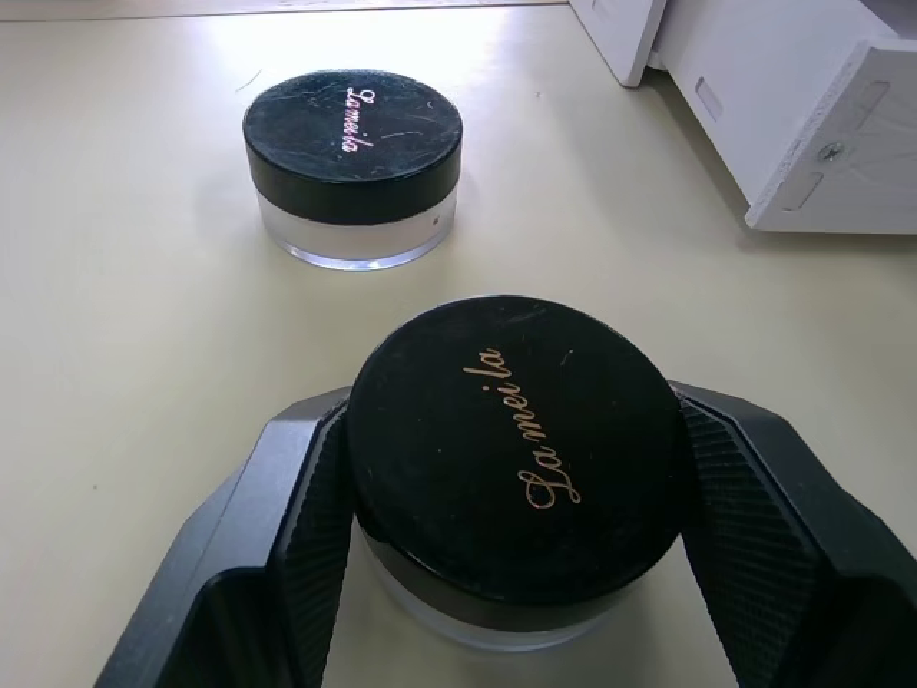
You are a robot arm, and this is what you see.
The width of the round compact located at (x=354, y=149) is 49 millimeters.
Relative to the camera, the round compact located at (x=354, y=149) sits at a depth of 131 millimeters.
